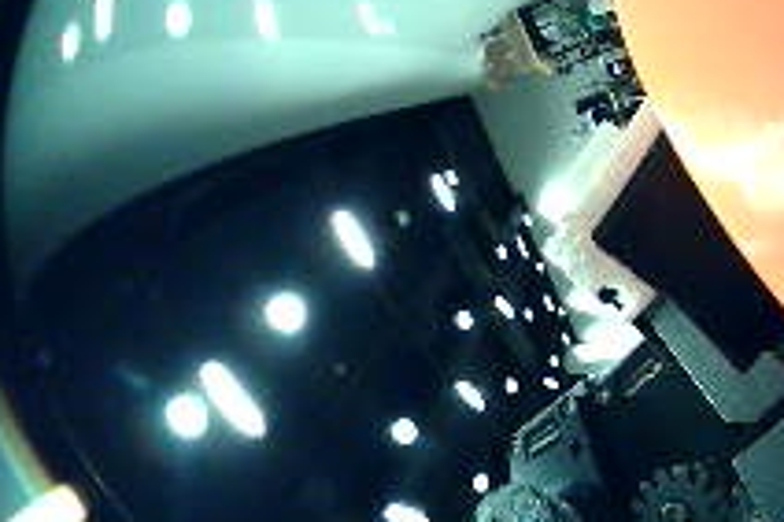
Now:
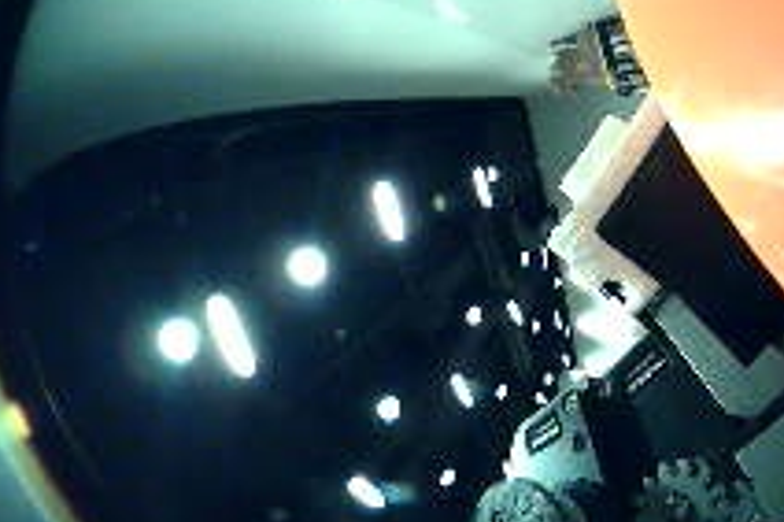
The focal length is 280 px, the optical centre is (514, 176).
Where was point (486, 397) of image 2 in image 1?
[494, 393]
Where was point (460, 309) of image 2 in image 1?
[447, 314]
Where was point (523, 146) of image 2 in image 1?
[476, 142]
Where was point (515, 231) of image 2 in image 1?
[488, 228]
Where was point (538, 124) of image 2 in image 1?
[484, 118]
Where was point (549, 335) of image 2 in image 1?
[543, 320]
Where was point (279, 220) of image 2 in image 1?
[251, 271]
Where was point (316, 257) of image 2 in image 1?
[292, 301]
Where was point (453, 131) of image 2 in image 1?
[402, 142]
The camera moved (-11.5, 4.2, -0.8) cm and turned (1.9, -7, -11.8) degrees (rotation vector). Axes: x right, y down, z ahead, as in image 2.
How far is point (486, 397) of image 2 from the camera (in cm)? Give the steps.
Match in image 1: (494, 393)
Lens distortion: too large to triangulate
Estimated depth ≈ 413.4 cm
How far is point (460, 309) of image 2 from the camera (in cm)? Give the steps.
Match in image 1: (447, 314)
Lens distortion: too large to triangulate
Estimated depth ≈ 406.7 cm
